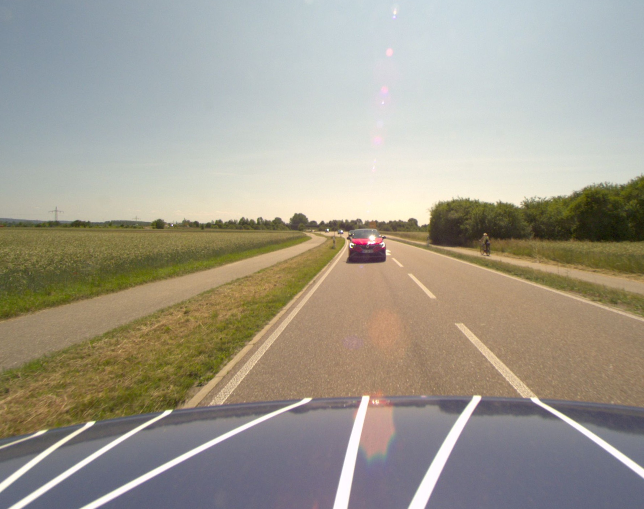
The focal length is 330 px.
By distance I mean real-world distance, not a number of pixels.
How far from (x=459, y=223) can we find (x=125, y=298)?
33808 mm

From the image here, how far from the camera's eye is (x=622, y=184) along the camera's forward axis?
32.8 m

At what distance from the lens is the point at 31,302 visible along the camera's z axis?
909 cm

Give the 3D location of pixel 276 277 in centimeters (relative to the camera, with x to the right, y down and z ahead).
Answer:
(-151, 81, 1229)

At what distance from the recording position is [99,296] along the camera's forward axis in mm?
10233

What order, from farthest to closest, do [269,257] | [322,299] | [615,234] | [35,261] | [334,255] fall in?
1. [615,234]
2. [269,257]
3. [334,255]
4. [35,261]
5. [322,299]

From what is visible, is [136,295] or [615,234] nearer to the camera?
[136,295]

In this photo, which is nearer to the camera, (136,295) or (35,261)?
(136,295)

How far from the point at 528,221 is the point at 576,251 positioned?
19115mm

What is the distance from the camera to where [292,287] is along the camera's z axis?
386 inches

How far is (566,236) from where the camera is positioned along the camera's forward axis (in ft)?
109

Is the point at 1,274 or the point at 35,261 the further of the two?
the point at 35,261

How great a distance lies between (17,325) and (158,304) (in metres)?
2.53

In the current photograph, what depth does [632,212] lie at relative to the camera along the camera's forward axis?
28.7 meters

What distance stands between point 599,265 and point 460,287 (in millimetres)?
11778

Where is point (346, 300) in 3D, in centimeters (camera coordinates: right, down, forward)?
(65, 107, 782)

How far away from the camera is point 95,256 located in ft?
46.2

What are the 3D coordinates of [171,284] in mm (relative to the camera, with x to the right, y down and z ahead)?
(-5215, 1011, 12704)

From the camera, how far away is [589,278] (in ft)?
40.2

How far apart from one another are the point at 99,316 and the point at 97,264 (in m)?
6.00

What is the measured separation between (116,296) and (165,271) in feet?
13.5

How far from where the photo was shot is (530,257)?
20.9m

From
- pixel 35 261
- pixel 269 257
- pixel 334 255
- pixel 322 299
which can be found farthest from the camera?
pixel 269 257
